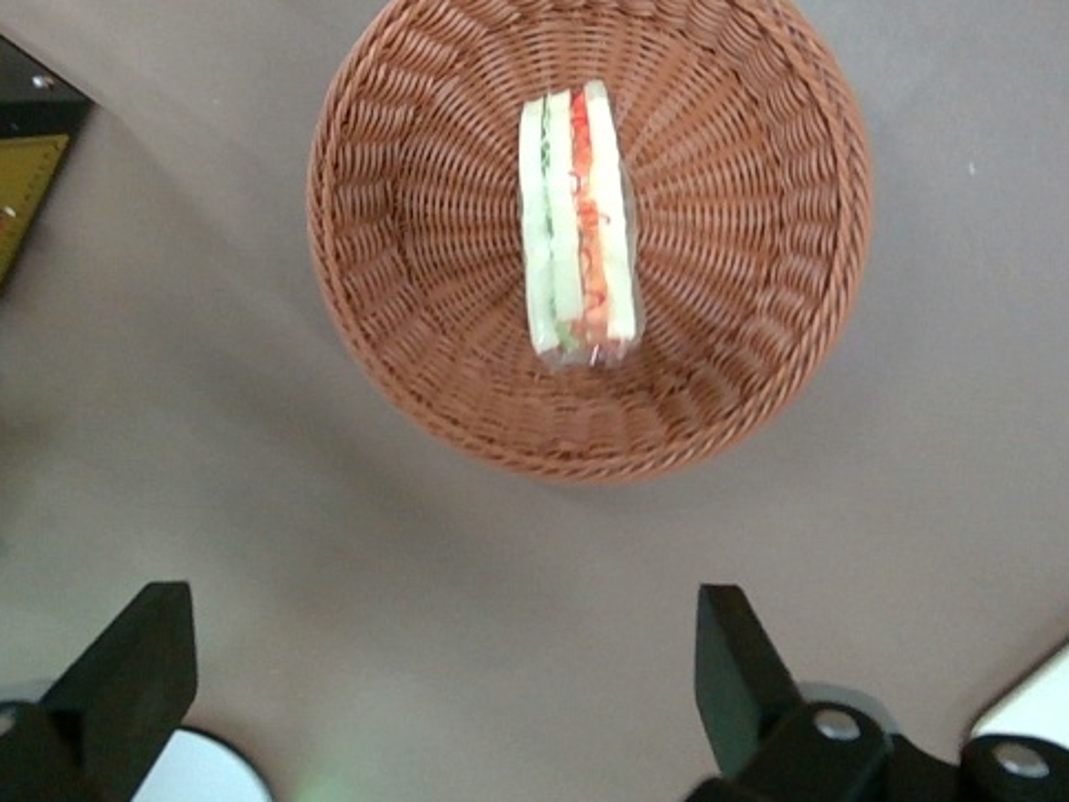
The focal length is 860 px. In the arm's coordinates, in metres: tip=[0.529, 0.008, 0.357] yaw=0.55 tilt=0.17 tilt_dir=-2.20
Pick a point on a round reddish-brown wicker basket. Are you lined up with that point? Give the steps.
Round reddish-brown wicker basket: pixel (734, 104)
Where the gripper would land: (567, 320)
Error right in the image ≈ 0.079 m
Error up in the image ≈ 0.094 m
Image right, in the arm's axes = (cos(yaw), sin(yaw)) = (cos(0.55), sin(0.55)) = (0.853, 0.523)
Image up, in the arm's axes = (-sin(yaw), cos(yaw)) = (-0.523, 0.853)
Move = error right · image right + error up · image up = 0.079 · (0.853, 0.523) + 0.094 · (-0.523, 0.853) = (0.018, 0.121) m
Target = tip + move = (0.529, 0.008) + (0.018, 0.121) = (0.547, 0.129) m
Distance to move = √(0.018² + 0.121²) = 0.122 m
Lined up (within 0.02 m)? 0.122 ≥ 0.02, so no
